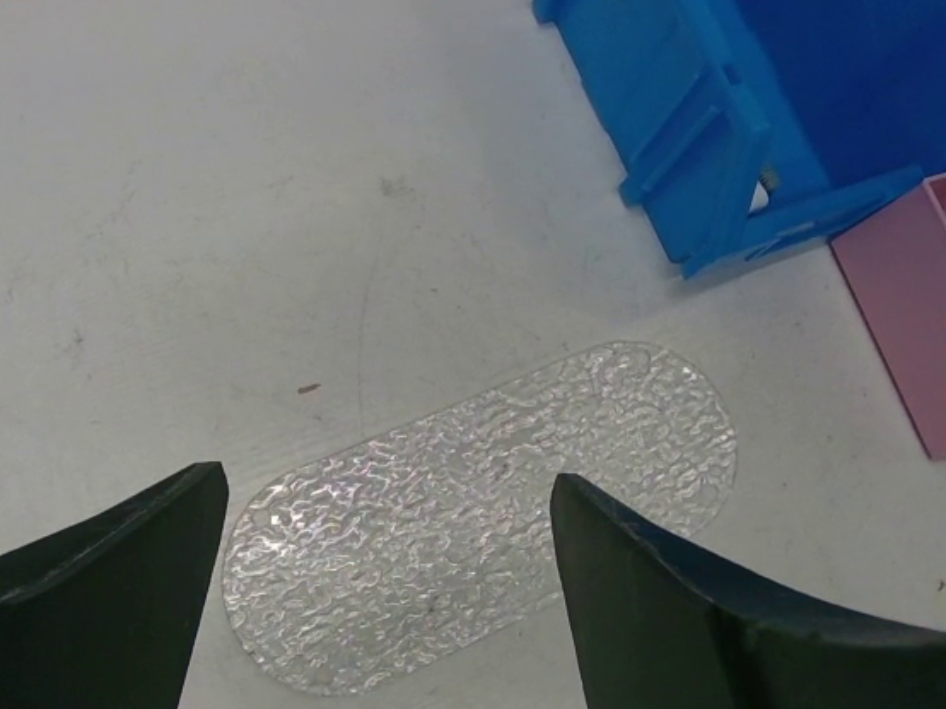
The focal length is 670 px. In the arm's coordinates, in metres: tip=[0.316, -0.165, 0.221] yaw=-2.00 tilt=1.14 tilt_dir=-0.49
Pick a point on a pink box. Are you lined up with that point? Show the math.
Pink box: at (899, 258)
Spot straight below the gripper: (354, 538)
Error right in the image ≈ 0.295 m
Error up in the image ≈ 0.154 m
Image right, in the arm's axes = (cos(yaw), sin(yaw)) = (cos(-2.00), sin(-2.00)) = (-0.416, -0.909)
Image up, in the arm's axes = (-sin(yaw), cos(yaw)) = (0.909, -0.416)
Move = error right * image right + error up * image up = 0.295 * (-0.416, -0.909) + 0.154 * (0.909, -0.416) = (0.017, -0.332) m
New position = tip + move = (0.316, -0.165) + (0.017, -0.332) = (0.333, -0.497) m
Length of the move = sqrt(0.017^2 + (-0.332)^2) = 0.332 m
Lined up (within 0.02 m)? 0.332 >= 0.02, so no
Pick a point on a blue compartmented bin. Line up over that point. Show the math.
Blue compartmented bin: at (815, 93)
Spot straight below the gripper: (354, 538)
Error right in the image ≈ 0.266 m
Error up in the image ≈ 0.264 m
Image right, in the arm's axes = (cos(yaw), sin(yaw)) = (cos(-2.00), sin(-2.00)) = (-0.416, -0.909)
Image up, in the arm's axes = (-sin(yaw), cos(yaw)) = (0.909, -0.416)
Move = error right * image right + error up * image up = 0.266 * (-0.416, -0.909) + 0.264 * (0.909, -0.416) = (0.129, -0.352) m
New position = tip + move = (0.316, -0.165) + (0.129, -0.352) = (0.445, -0.517) m
Length of the move = sqrt(0.129^2 + (-0.352)^2) = 0.375 m
Lined up to begin with (within 0.02 m)? 0.375 >= 0.02, so no
